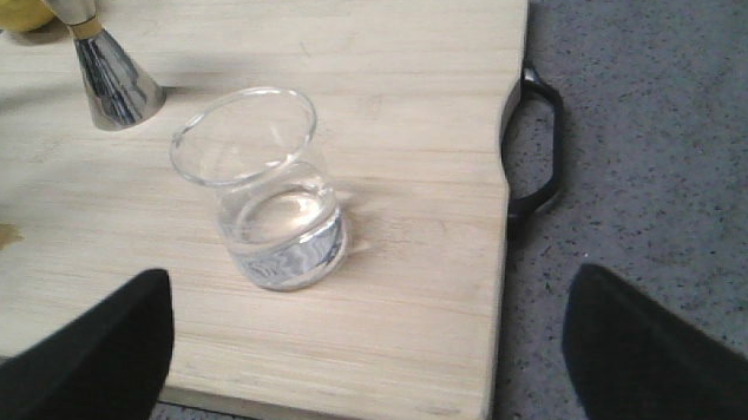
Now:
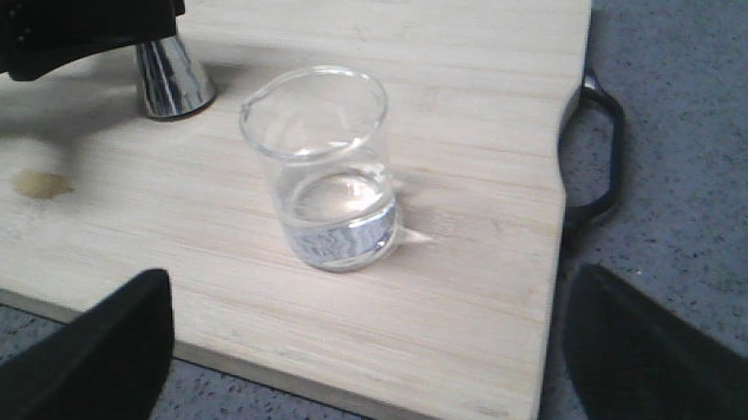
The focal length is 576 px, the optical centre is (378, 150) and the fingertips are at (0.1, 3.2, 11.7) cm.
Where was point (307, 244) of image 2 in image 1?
[256, 267]
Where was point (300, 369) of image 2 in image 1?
[255, 393]
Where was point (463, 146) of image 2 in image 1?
[407, 151]
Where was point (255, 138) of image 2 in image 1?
[188, 169]
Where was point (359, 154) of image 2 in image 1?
[298, 170]
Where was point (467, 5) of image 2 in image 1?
[409, 11]
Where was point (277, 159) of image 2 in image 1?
[211, 187]
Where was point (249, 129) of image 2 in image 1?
[181, 161]
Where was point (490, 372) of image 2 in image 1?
[441, 372]
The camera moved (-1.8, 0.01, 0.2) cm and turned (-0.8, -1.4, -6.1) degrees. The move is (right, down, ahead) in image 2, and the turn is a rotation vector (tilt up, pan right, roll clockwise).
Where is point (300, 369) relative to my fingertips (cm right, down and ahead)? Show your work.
Same point in image 1: (255, 393)
Lens distortion: small
With the camera's turn undone = (255, 393) rotated by (0.8, 1.4, 6.1) degrees = (246, 369)
Disparity in x = 246 - 300 = -54 px
Pixels from centre = 246 - 378 = -132 px
Depth = (focal length * move right - pixels from centre * move ahead) / disparity = (576 * (-1.8) - (-132) * 0.2) / (-54) = (-1036.8 - (-26.4)) / (-54) = -1010.4 / (-54) = 18.7 cm
Right of the camera = (x - centre x) * depth / focal length = (300 - 378) * 18.7 / 576 = -2.5 cm
Down from the camera = (y - centre y) * depth / focal length = (369 - 150) * 18.7 / 576 = 7.1 cm
From the fingertips = (right, down, depth) - fingertips = (-2.5, 7.1, 18.7) - (0.1, 3.2, 11.7) = (-2.6, 3.9, 7.0) cm
If I closed now, would that point be between the fingertips? no
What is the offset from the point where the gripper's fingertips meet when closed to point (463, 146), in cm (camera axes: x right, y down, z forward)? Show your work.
Same point in image 1: (407, 151)
Lens distortion: small
With the camera's turn undone = (407, 151) rotated by (0.8, 1.4, 6.1) degrees = (421, 147)
Disparity in x = 421 - 463 = -42 px
Pixels from centre = 421 - 378 = 43 px
Depth = (focal length * move right - pixels from centre * move ahead) / disparity = (576 * (-1.8) - 43 * 0.2) / (-42) = (-1036.8 - 8.6) / (-42) = -1045.4 / (-42) = 24.9 cm
Right of the camera = (x - centre x) * depth / focal length = (463 - 378) * 24.9 / 576 = 3.7 cm
Down from the camera = (y - centre y) * depth / focal length = (146 - 150) * 24.9 / 576 = -0.2 cm
From the fingertips = (right, down, depth) - fingertips = (3.7, -0.2, 24.9) - (0.1, 3.2, 11.7) = (3.6, -3.4, 13.2) cm
If I closed now, would that point be between the fingertips? no
